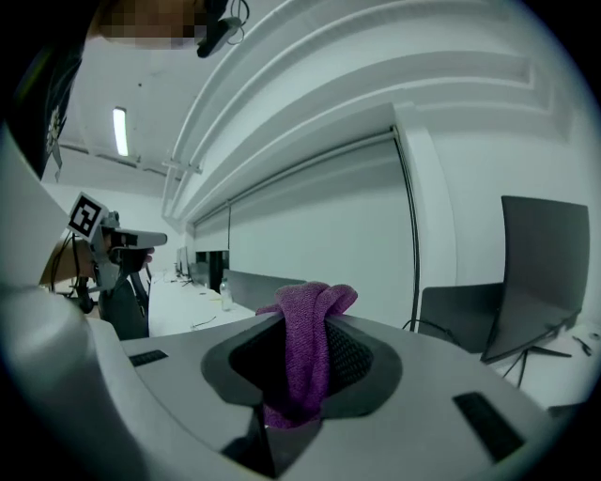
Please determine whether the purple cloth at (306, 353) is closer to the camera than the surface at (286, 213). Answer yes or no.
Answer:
Yes.
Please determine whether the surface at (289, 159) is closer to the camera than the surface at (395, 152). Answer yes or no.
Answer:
No.
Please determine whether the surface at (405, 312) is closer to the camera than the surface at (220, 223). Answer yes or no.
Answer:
Yes.
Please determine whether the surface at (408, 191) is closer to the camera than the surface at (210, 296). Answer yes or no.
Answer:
Yes.
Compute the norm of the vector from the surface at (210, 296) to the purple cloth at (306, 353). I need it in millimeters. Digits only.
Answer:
1320
